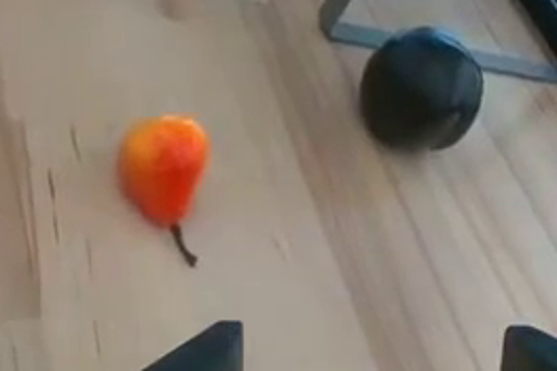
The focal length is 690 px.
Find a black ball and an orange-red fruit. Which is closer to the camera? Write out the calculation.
Black ball: at (424, 75), depth ≈ 30.5 cm
Orange-red fruit: at (166, 149), depth ≈ 22.0 cm
Compare the depths: 22.0 < 30.5
Closer to the camera: orange-red fruit
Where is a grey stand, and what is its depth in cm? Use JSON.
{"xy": [354, 34], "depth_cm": 36.4}
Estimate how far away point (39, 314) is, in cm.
19.3
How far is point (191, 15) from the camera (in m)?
0.306
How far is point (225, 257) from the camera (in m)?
0.238
